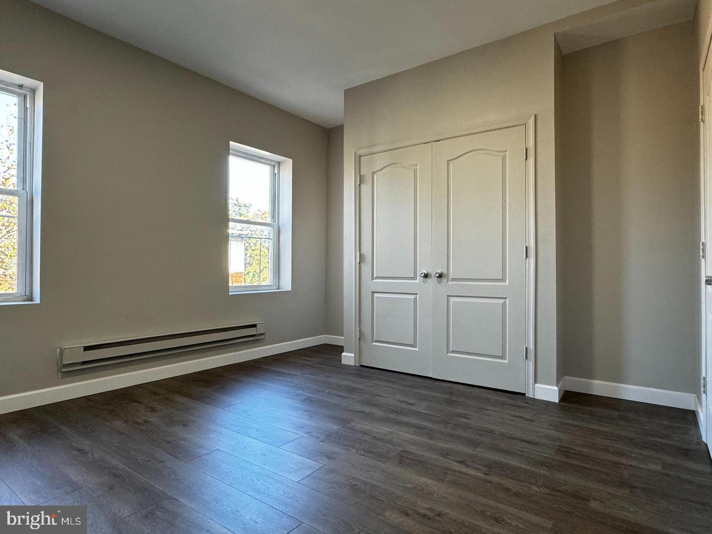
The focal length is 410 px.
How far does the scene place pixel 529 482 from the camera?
6.30ft

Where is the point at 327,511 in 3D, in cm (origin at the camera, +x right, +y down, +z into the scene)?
(-12, 100, 168)

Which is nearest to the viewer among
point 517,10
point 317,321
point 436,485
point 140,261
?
point 436,485

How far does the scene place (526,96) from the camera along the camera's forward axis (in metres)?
3.28

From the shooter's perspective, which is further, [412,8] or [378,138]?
[378,138]

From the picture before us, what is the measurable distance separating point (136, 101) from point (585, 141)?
12.6 feet

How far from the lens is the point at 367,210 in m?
4.23

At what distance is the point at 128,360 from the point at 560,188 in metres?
3.90

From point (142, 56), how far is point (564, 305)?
4.24m

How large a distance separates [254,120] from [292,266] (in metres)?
1.75

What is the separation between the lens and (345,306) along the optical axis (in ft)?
14.4

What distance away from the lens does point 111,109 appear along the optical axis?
11.2 feet

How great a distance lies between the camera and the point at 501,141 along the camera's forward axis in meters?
3.40

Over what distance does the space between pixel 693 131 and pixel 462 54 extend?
1.87m

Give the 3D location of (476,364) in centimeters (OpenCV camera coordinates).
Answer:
(103, 84, 353)

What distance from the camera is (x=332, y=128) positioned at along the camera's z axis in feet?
18.4

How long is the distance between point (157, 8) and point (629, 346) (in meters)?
4.40

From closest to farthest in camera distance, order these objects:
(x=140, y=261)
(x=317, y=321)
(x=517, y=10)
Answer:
(x=517, y=10) → (x=140, y=261) → (x=317, y=321)

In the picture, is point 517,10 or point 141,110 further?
point 141,110

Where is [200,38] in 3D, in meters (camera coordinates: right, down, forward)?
(-1.29, -1.90, 3.42)

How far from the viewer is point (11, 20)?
2893 mm

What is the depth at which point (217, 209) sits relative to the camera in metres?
4.24

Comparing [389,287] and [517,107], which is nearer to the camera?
[517,107]
